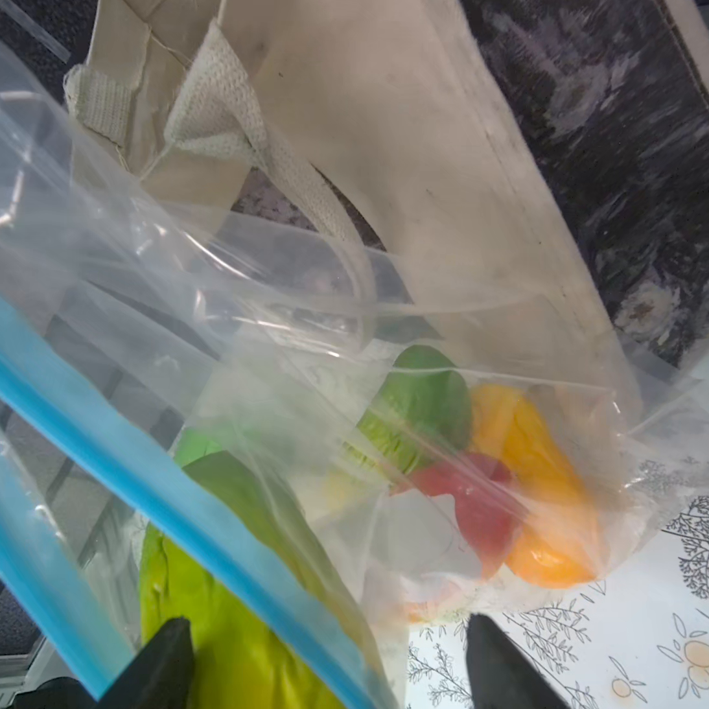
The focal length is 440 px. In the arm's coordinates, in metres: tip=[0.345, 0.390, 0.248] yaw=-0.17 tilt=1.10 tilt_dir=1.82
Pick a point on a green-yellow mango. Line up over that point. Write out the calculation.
Green-yellow mango: pixel (253, 673)
Spot straight below the gripper: (324, 640)
Offset right in the image ≈ -0.002 m
Offset up in the image ≈ -0.005 m
Image right, in the arm's axes = (cos(yaw), sin(yaw)) = (cos(-0.17), sin(-0.17)) = (0.986, -0.169)
Image up, in the arm's axes = (-sin(yaw), cos(yaw)) = (0.169, 0.986)
Move = offset right · image right + offset up · image up = -0.002 · (0.986, -0.169) + (-0.005) · (0.169, 0.986) = (-0.003, -0.005) m
Target = tip + move = (0.345, 0.390) + (-0.003, -0.005) = (0.342, 0.385) m
Distance to move = √((-0.003)² + (-0.005)²) = 0.006 m
Lined up before moving (within 0.02 m)? 0.006 < 0.02, so yes
